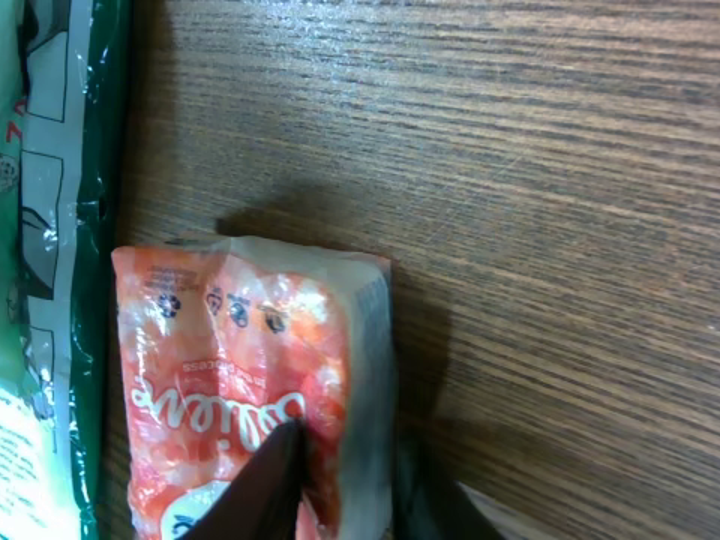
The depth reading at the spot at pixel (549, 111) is 0.080 meters.
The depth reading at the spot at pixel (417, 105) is 0.090 meters.
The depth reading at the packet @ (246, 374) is 0.093 meters.
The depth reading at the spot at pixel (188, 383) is 0.098 meters.
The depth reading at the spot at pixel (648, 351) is 0.079 meters.
